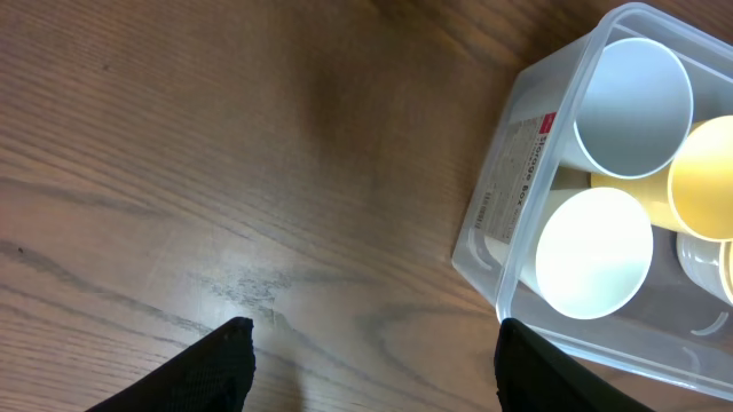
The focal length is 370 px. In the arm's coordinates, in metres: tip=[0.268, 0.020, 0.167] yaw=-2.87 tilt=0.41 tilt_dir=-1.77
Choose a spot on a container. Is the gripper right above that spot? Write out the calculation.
Container: at (665, 315)
Where the gripper would land: (319, 230)
Gap right in the picture ~ 0.311 m
Gap up in the picture ~ -0.083 m
Picture right, in the arm's axes = (cos(yaw), sin(yaw)) = (cos(-2.87), sin(-2.87)) = (-0.963, -0.268)
Picture up, in the arm's axes = (-sin(yaw), cos(yaw)) = (0.268, -0.963)
Move = gap right * picture right + gap up * picture up = 0.311 * (-0.963, -0.268) + (-0.083) * (0.268, -0.963) = (-0.322, -0.003) m
Target = tip + move = (0.268, 0.020) + (-0.322, -0.003) = (-0.054, 0.017) m
Length of the move = sqrt((-0.322)**2 + (-0.003)**2) = 0.322 m
Lined up (within 0.02 m)? 0.322 >= 0.02, so no
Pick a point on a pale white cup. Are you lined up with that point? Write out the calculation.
Pale white cup: at (703, 255)
Where the gripper would land: (319, 230)
Gap right in the picture ~ 0.291 m
Gap up in the picture ~ -0.019 m
Picture right, in the arm's axes = (cos(yaw), sin(yaw)) = (cos(-2.87), sin(-2.87)) = (-0.963, -0.268)
Picture up, in the arm's axes = (-sin(yaw), cos(yaw)) = (0.268, -0.963)
Move = gap right * picture right + gap up * picture up = 0.291 * (-0.963, -0.268) + (-0.019) * (0.268, -0.963) = (-0.285, -0.060) m
Target = tip + move = (0.268, 0.020) + (-0.285, -0.060) = (-0.017, -0.040) m
Length of the move = sqrt((-0.285)**2 + (-0.060)**2) = 0.291 m
Lined up (within 0.02 m)? 0.291 >= 0.02, so no
